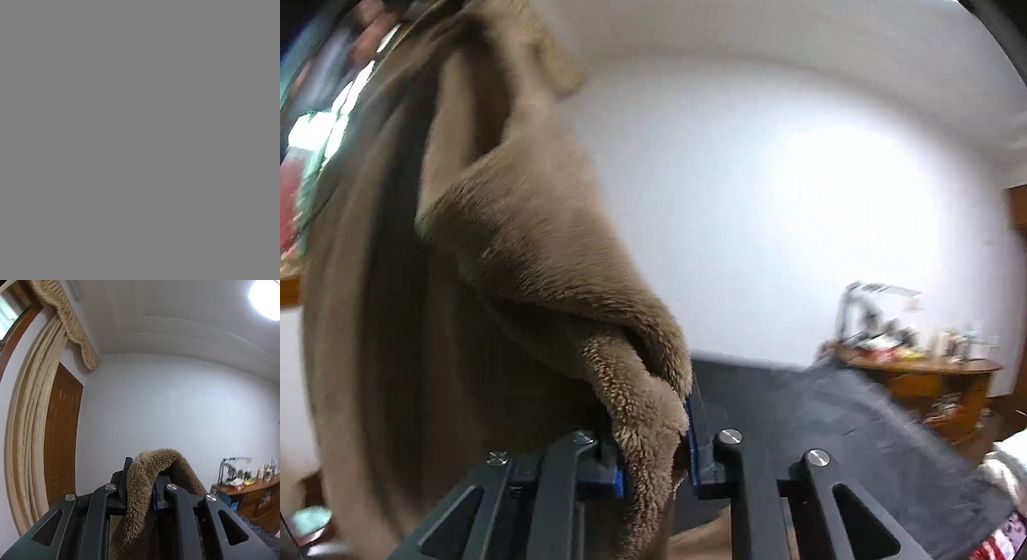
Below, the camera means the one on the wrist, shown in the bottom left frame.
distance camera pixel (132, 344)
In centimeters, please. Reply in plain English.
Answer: The z-distance from the camera to pixel (132, 344) is 187.1 cm.
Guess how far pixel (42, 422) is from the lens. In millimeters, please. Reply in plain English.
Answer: Relative to the camera, pixel (42, 422) sits at a depth of 865 mm.
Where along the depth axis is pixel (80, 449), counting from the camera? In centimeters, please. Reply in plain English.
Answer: Pixel (80, 449) is at a depth of 179.5 cm.
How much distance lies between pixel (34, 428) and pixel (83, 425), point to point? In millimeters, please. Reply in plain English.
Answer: Straight-line distance, pixel (34, 428) to pixel (83, 425): 1100 mm.
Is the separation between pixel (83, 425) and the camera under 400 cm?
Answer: Yep.
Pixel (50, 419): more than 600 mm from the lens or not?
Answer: Yep.
